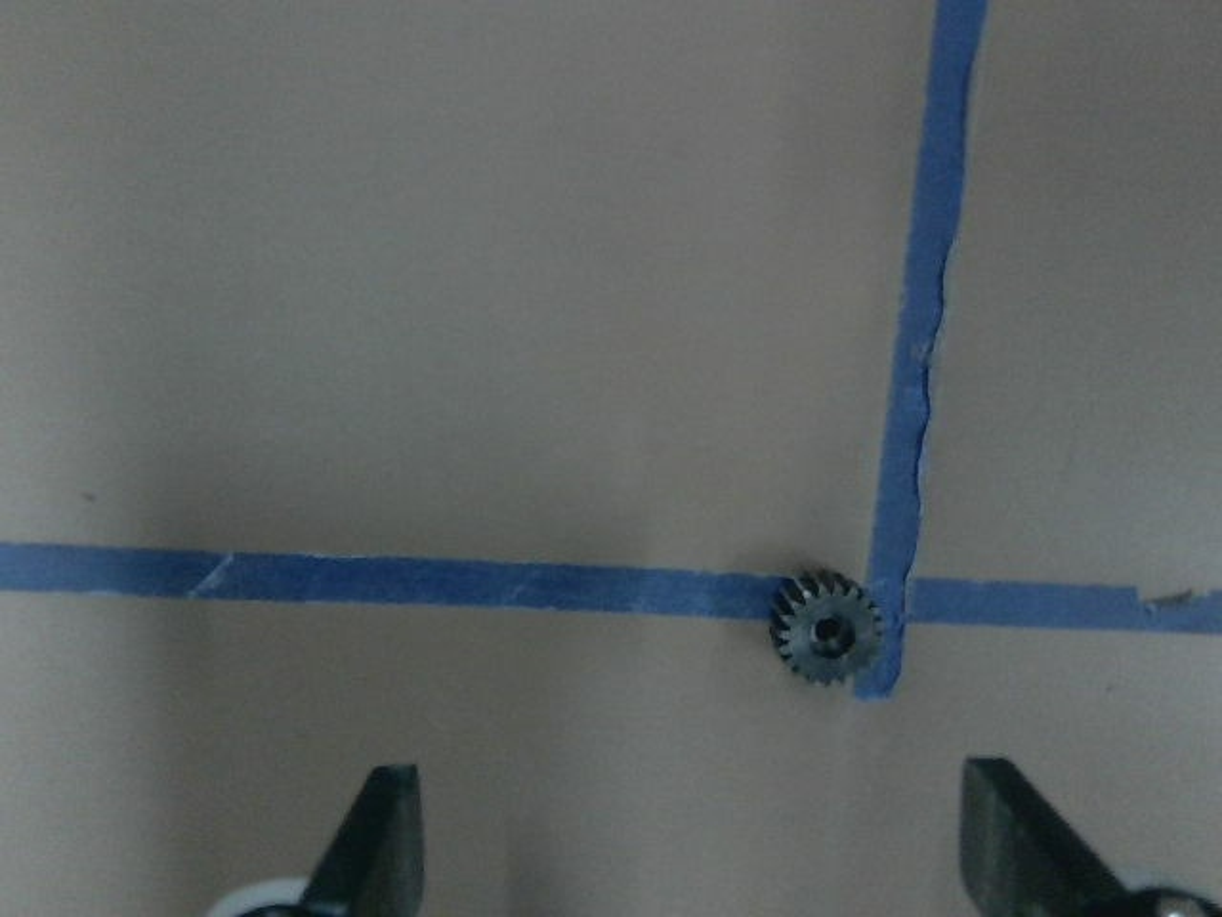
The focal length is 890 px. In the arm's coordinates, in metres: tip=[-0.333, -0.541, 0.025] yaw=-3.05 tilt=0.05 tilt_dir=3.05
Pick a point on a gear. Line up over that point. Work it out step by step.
Gear: pixel (825, 629)
Going straight down, the gripper lands at: (667, 712)
Offset right in the image ≈ 0.032 m
Offset up in the image ≈ 0.019 m
Image right, in the arm's axes = (cos(yaw), sin(yaw)) = (cos(-3.05), sin(-3.05)) = (-0.996, -0.091)
Image up, in the arm's axes = (-sin(yaw), cos(yaw)) = (0.091, -0.996)
Move = offset right × image right + offset up × image up = 0.032 × (-0.996, -0.091) + 0.019 × (0.091, -0.996) = (-0.030, -0.022) m
Goal = tip + move = (-0.333, -0.541) + (-0.030, -0.022) = (-0.363, -0.563) m
Distance to move = √((-0.030)² + (-0.022)²) = 0.037 m
Lined up before the move (within 0.02 m)? 0.037 ≥ 0.02, so no
